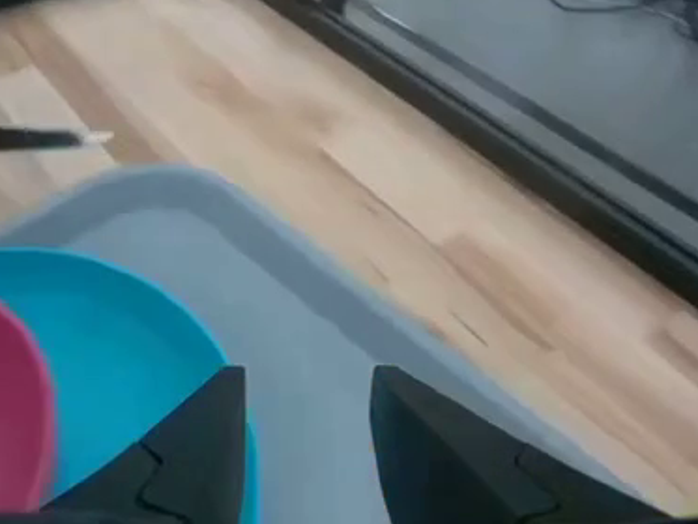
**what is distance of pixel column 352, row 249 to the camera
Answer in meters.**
Roughly 0.382 meters

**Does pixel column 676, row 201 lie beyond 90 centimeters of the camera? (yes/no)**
Yes

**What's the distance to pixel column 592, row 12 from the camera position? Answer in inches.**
Roughly 108.9 inches

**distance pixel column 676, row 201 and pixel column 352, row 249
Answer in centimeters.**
Roughly 180.6 centimeters

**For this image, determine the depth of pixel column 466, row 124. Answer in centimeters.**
Roughly 47.0 centimeters

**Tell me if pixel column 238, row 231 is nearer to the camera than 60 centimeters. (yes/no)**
Yes

